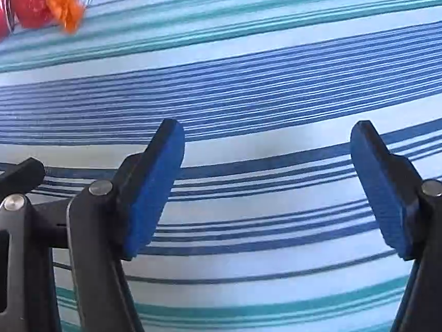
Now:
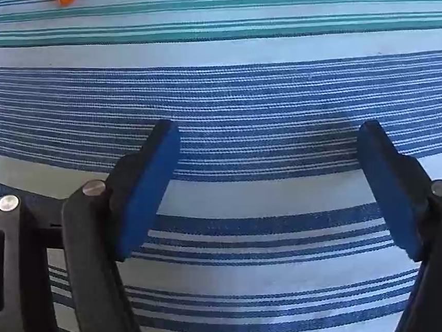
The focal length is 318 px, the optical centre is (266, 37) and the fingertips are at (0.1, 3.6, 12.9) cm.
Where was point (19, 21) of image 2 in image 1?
[37, 48]
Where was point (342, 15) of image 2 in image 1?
[270, 18]
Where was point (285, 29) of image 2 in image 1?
[227, 34]
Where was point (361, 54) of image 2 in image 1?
[283, 46]
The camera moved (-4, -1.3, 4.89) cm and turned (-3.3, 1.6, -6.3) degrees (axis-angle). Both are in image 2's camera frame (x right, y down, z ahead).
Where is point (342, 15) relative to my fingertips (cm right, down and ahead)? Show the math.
Same point in image 1: (270, 18)
Lens distortion: small
Corrected for the turn = (270, 18) rotated by (3.3, -1.6, 6.3) degrees = (264, 0)
Parallax in x = 264 - 342 = -78 px
Pixels from centre = 264 - 266 = -2 px
Depth = (focal length * move right - pixels from centre * move ahead) / parallax = (318 * (-4) - (-2) * 4.89) / (-78) = (-1272 - (-9.78)) / (-78) = -1262.22 / (-78) = 16.2 cm
Right of the camera = (x - centre x) * depth / focal length = (342 - 266) * 16.2 / 318 = 3.9 cm
Down from the camera = (y - centre y) * depth / focal length = (15 - 37) * 16.2 / 318 = -1.1 cm
From the fingertips = (right, down, depth) - fingertips = (3.9, -1.1, 16.2) - (0.1, 3.6, 12.9) = (3.8, -4.7, 3.3) cm
Is that point where the fingertips would close? no
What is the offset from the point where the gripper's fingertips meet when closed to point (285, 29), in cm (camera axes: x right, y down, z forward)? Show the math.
Same point in image 1: (227, 34)
Lens distortion: small
Corrected for the turn = (227, 34) rotated by (3.3, -1.6, 6.3) degrees = (219, 11)
Parallax in x = 219 - 285 = -66 px
Pixels from centre = 219 - 266 = -47 px
Depth = (focal length * move right - pixels from centre * move ahead) / parallax = (318 * (-4) - (-47) * 4.89) / (-66) = (-1272 - (-229.83)) / (-66) = -1042.17 / (-66) = 15.8 cm
Right of the camera = (x - centre x) * depth / focal length = (285 - 266) * 15.8 / 318 = 0.9 cm
Down from the camera = (y - centre y) * depth / focal length = (29 - 37) * 15.8 / 318 = -0.4 cm
From the fingertips = (right, down, depth) - fingertips = (0.9, -0.4, 15.8) - (0.1, 3.6, 12.9) = (0.8, -4.0, 2.9) cm
Is that point where the fingertips would close? no
